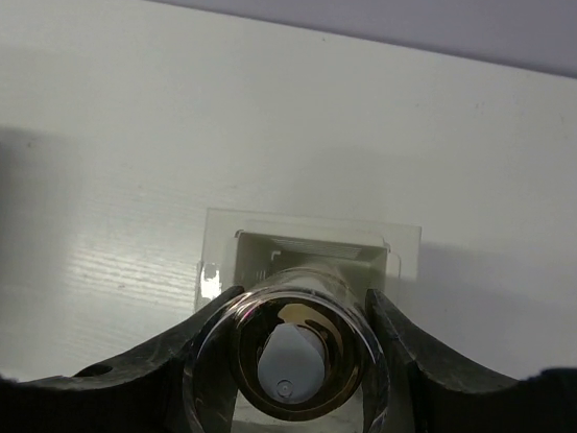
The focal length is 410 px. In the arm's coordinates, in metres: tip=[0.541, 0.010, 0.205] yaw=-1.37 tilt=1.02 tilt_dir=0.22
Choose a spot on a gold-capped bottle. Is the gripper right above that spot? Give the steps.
Gold-capped bottle: pixel (286, 366)
Going straight down, the gripper lands at: (304, 298)
Offset right in the picture ≈ -0.001 m
Offset up in the picture ≈ -0.017 m
Picture right, in the arm's axes = (cos(yaw), sin(yaw)) = (cos(-1.37), sin(-1.37)) = (0.199, -0.980)
Picture up, in the arm's axes = (-sin(yaw), cos(yaw)) = (0.980, 0.199)
Move = offset right · picture right + offset up · picture up = -0.001 · (0.199, -0.980) + (-0.017) · (0.980, 0.199) = (-0.017, -0.002) m
New position = tip + move = (0.541, 0.010) + (-0.017, -0.002) = (0.524, 0.008) m
Length of the move = √((-0.017)² + (-0.002)²) = 0.017 m
Lined up (within 0.02 m)? 0.017 < 0.02, so yes
